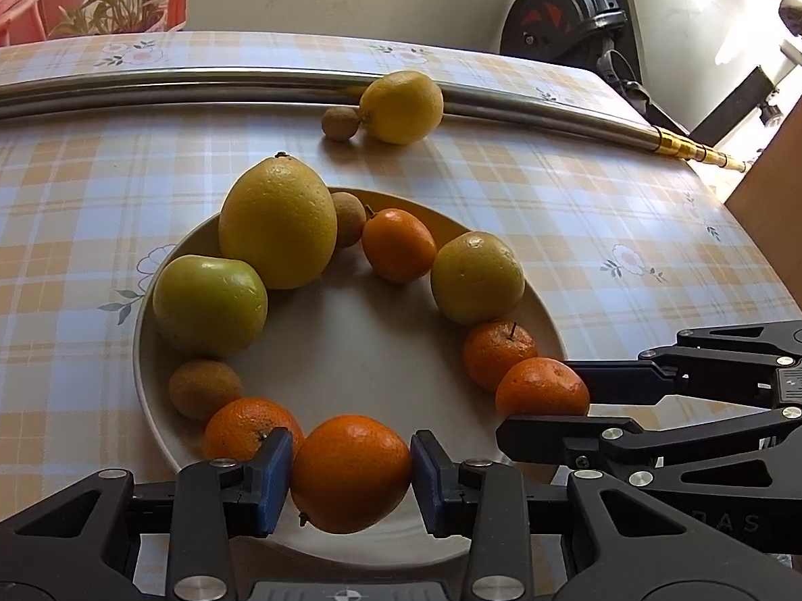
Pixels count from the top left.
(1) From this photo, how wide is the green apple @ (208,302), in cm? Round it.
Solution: around 5 cm
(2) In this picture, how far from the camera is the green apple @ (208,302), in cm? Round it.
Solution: around 19 cm
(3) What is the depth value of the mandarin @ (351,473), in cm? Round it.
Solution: around 13 cm
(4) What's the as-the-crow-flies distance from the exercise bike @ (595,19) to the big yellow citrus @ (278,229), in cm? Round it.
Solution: around 120 cm
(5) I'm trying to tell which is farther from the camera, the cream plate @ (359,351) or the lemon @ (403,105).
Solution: the lemon
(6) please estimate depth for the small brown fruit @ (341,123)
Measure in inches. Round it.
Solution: around 13 in
